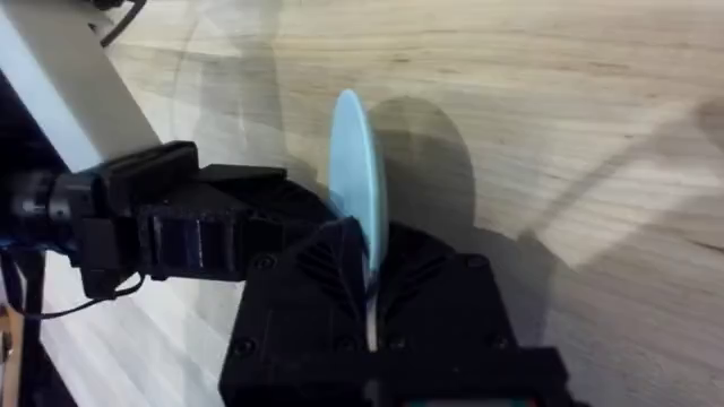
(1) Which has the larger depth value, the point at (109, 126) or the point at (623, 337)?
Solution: The point at (109, 126).
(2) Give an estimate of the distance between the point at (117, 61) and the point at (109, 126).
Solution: About 33.4 cm.
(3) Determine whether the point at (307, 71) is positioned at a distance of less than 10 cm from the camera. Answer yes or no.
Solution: No.
